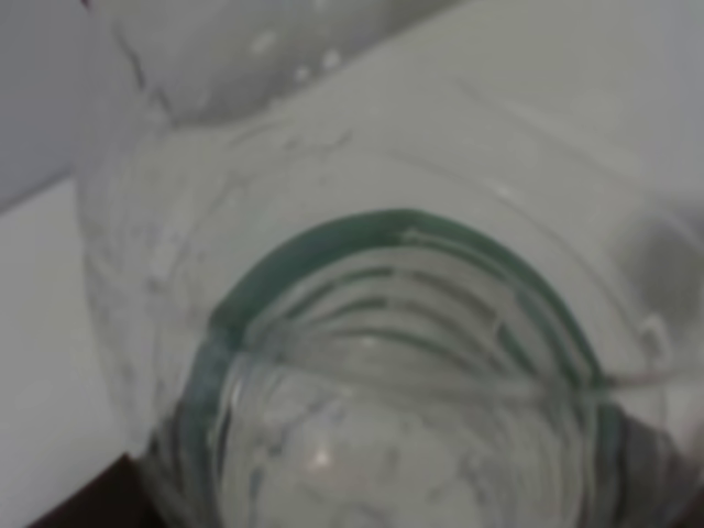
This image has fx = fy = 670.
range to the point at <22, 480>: 258 mm
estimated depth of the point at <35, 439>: 266 mm
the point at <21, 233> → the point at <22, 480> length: 123 mm
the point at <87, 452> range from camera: 258 mm
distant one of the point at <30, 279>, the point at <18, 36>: the point at <18, 36>
